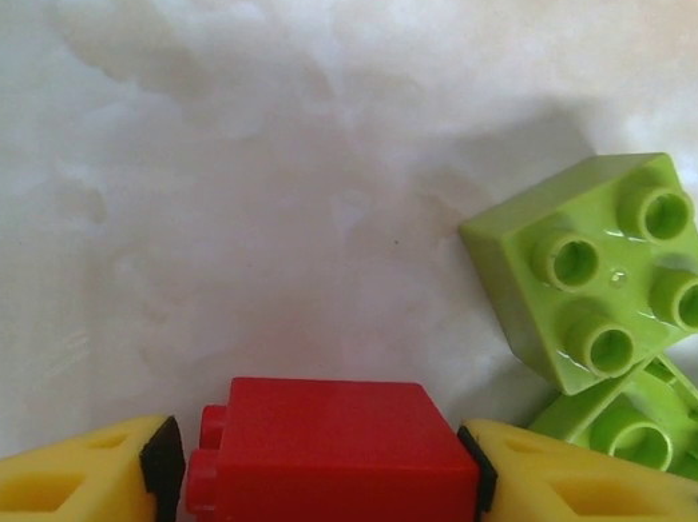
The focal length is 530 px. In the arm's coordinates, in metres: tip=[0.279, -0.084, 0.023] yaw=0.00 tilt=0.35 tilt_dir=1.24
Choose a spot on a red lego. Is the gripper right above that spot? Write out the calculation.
Red lego: pixel (313, 473)
Where the gripper would land: (316, 443)
Error right in the picture: about -0.003 m
Error up in the picture: about 0.008 m, after correcting for the viewing angle (in raw pixels, the point is below the landing spot)
Picture right, in the arm's axes = (cos(yaw), sin(yaw)) = (cos(0.00), sin(0.00)) = (1.000, 0.000)
Picture up, in the arm's axes = (-sin(yaw), cos(yaw)) = (0.000, 1.000)
Move = error right * picture right + error up * picture up = -0.003 * (1.000, 0.000) + 0.008 * (0.000, 1.000) = (-0.003, 0.008) m
New position = tip + move = (0.279, -0.084) + (-0.003, 0.008) = (0.276, -0.076) m
Length of the move = sqrt((-0.003)^2 + 0.008^2) = 0.009 m
Lined up (within 0.02 m)? 0.009 < 0.02, so yes
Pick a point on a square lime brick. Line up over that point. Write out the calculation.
Square lime brick: pixel (593, 266)
Where the gripper would land: (316, 443)
Error right in the picture: about 0.042 m
Error up in the picture: about 0.034 m
Picture right, in the arm's axes = (cos(yaw), sin(yaw)) = (cos(0.00), sin(0.00)) = (1.000, 0.000)
Picture up, in the arm's axes = (-sin(yaw), cos(yaw)) = (0.000, 1.000)
Move = error right * picture right + error up * picture up = 0.042 * (1.000, 0.000) + 0.034 * (0.000, 1.000) = (0.042, 0.034) m
New position = tip + move = (0.279, -0.084) + (0.042, 0.034) = (0.321, -0.050) m
Length of the move = sqrt(0.042^2 + 0.034^2) = 0.054 m
Lined up to begin with (within 0.02 m)? 0.054 >= 0.02, so no
